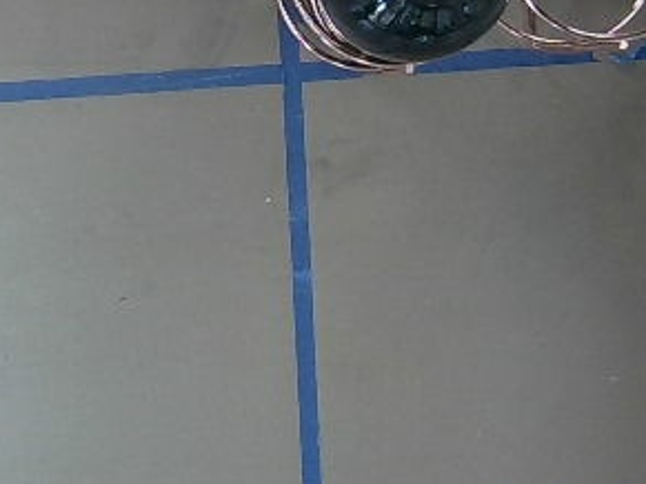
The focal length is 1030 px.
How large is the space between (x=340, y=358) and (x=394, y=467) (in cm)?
6.5

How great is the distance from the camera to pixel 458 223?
0.534m

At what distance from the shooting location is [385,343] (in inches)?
21.27

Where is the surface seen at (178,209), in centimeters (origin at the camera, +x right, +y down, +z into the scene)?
(-7.4, -1.6, 51.9)

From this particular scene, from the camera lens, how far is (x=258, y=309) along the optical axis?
0.531 metres

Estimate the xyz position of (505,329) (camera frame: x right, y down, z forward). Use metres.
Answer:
(0.094, 0.045, 0.545)

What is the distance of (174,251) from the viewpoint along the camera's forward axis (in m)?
0.522

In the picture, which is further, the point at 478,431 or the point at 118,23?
the point at 478,431

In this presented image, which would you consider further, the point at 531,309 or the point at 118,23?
the point at 531,309

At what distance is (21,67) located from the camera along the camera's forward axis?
0.500 m

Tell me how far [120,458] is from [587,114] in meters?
0.299

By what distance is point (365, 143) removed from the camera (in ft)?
1.716

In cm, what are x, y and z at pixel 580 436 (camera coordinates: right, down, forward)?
(13.4, 10.2, 55.8)

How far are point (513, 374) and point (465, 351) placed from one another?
0.094ft

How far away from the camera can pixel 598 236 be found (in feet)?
1.779

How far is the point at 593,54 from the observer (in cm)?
52.8

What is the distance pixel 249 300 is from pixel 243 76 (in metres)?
0.115

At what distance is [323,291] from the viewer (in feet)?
1.748

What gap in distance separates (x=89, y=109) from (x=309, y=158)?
0.114m

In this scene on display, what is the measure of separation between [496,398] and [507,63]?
6.85 inches
